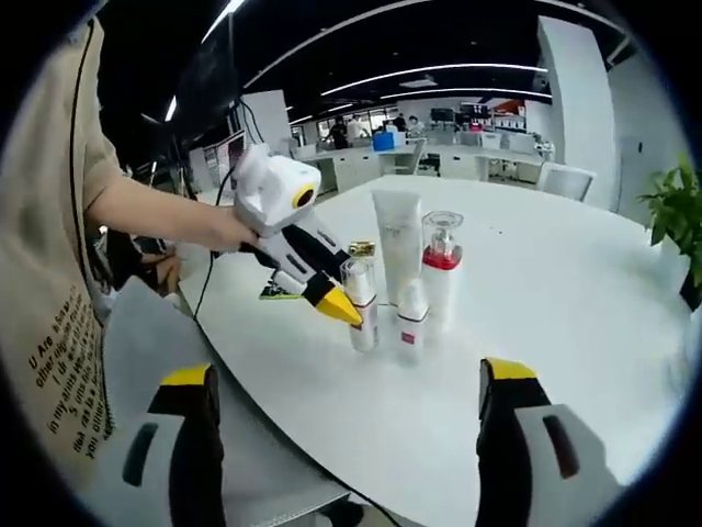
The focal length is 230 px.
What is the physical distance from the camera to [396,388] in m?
0.238

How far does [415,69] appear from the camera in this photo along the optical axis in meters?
3.373

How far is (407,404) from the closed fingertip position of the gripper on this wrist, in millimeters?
145

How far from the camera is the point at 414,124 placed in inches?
170.06

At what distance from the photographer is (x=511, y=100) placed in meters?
3.116

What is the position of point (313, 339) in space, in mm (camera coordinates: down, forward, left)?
(114, 329, 52)

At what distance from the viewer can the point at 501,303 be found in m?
0.309

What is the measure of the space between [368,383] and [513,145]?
3.135m

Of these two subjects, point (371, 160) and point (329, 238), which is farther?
point (371, 160)

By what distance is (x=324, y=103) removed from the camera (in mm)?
4457

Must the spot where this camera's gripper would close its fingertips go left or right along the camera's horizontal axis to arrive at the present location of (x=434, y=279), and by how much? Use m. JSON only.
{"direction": "right", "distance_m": 0.079}

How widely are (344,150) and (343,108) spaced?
2297 mm

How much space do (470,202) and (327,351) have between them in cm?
69.6

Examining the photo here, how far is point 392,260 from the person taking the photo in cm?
28.2

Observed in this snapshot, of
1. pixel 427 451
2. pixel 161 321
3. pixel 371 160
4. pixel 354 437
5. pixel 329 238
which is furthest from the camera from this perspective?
pixel 371 160

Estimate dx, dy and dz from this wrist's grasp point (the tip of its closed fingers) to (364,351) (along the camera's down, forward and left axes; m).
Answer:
(0.053, 0.142, -0.009)

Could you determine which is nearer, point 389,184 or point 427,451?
point 427,451

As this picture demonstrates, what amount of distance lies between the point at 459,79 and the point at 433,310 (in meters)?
5.799

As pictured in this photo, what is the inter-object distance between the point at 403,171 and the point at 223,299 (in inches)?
99.82

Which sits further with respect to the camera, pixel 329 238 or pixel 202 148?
pixel 202 148

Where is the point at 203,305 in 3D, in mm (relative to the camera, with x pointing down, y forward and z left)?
(98, 452, 334)

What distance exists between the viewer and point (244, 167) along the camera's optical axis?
0.173 m

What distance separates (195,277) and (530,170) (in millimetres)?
4810

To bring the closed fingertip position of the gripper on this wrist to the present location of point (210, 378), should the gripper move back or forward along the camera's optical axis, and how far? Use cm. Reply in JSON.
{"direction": "back", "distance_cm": 4.7}

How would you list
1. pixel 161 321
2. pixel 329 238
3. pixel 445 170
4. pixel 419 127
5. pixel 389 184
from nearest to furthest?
pixel 329 238
pixel 161 321
pixel 389 184
pixel 445 170
pixel 419 127

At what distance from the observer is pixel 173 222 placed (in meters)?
0.213

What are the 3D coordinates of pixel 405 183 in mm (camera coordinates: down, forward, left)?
(-384, 1045, -274)
